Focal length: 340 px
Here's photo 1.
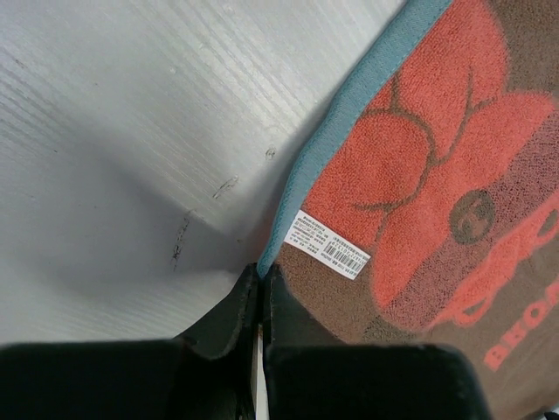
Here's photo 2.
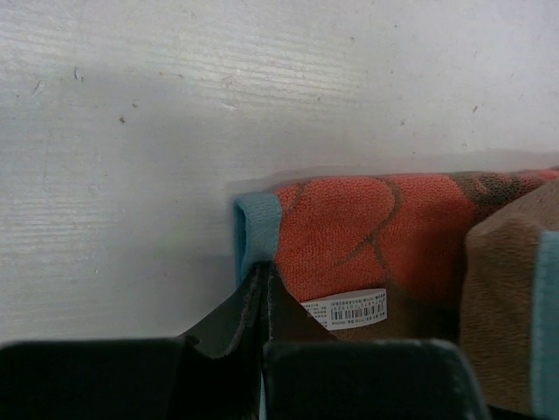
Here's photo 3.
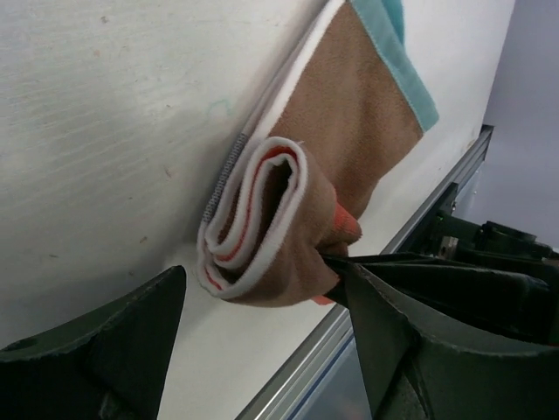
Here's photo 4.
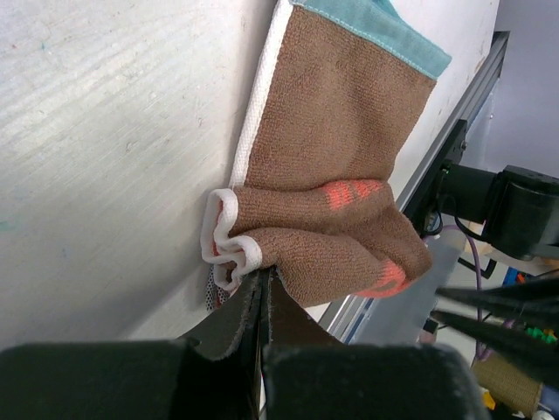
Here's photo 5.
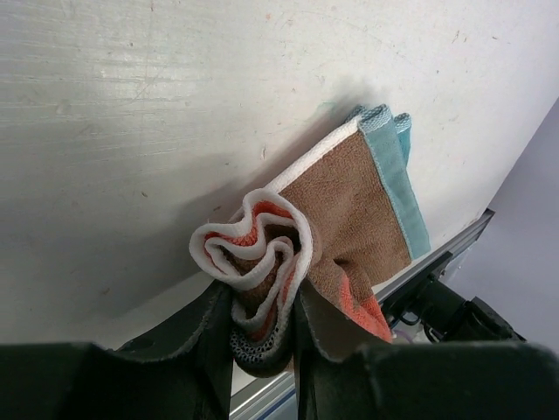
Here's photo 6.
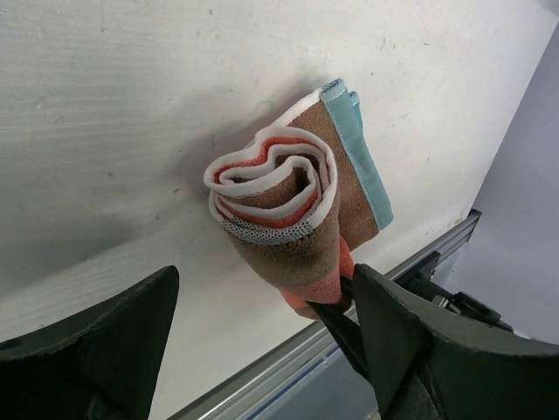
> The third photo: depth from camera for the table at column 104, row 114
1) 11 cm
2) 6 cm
1)
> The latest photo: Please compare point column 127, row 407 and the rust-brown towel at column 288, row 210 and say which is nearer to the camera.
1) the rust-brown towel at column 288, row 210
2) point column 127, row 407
2)
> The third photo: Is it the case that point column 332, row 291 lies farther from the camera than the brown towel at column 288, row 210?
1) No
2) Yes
2)
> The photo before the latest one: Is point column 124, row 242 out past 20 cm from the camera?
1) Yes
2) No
2)
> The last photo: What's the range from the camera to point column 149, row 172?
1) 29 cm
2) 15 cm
2)
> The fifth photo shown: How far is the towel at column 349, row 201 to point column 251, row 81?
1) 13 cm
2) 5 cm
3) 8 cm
3)
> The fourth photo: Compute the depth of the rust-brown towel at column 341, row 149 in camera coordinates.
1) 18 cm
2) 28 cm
1)
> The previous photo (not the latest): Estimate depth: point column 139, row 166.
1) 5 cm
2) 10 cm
2)
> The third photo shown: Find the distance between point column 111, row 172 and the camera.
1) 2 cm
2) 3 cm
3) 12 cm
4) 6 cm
3)
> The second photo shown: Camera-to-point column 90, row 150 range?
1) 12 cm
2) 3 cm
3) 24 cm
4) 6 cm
1)
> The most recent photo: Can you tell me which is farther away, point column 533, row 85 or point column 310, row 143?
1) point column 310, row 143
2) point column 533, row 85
2)
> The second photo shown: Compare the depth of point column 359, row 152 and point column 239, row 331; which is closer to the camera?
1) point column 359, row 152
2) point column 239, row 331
2)
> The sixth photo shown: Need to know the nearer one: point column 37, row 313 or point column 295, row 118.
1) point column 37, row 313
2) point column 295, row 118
1)
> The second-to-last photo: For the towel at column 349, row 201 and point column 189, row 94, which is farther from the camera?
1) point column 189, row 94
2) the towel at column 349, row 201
2)
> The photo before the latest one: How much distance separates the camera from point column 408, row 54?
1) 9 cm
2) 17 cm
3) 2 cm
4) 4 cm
2)
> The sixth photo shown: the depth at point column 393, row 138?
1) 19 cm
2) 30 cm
2)
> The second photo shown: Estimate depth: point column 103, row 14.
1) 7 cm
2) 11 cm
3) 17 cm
2)
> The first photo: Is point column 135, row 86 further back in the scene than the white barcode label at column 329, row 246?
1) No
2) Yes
1)
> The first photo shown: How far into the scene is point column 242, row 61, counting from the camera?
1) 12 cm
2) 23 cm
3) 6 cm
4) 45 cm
1)
